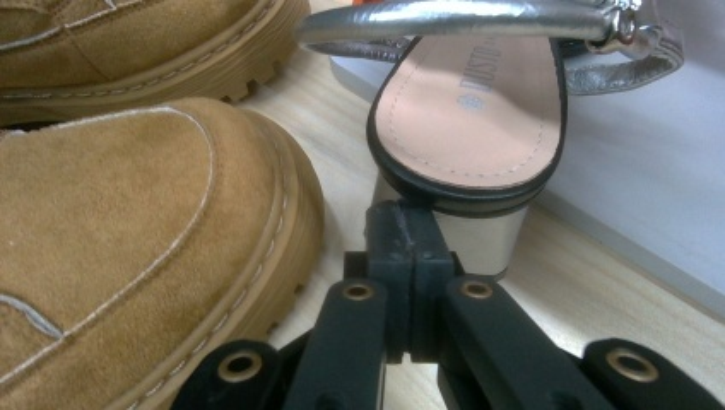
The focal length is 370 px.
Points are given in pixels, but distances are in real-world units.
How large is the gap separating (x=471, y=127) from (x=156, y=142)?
3.77 inches

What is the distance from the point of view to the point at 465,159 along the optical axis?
0.09m

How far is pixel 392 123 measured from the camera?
0.10 meters

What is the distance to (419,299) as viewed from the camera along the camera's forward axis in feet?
0.25

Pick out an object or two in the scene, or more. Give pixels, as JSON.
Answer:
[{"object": "sandal", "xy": [469, 120]}]

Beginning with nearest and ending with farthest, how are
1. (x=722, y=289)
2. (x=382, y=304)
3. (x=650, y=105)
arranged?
1. (x=382, y=304)
2. (x=722, y=289)
3. (x=650, y=105)

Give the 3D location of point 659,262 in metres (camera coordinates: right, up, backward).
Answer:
(0.113, -0.022, -0.140)

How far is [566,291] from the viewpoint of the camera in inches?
5.71

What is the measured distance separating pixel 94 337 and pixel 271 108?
139mm

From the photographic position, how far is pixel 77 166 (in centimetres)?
11.2

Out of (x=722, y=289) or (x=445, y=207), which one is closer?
(x=445, y=207)

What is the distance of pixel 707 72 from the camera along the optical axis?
167 millimetres

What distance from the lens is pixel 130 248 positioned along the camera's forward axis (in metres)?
0.10

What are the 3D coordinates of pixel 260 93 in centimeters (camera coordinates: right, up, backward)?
(-5.7, 6.3, -21.0)

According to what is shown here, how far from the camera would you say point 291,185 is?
13.5 centimetres

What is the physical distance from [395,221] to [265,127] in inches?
3.07

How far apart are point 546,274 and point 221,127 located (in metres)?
0.13

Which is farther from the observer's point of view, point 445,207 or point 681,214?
point 681,214
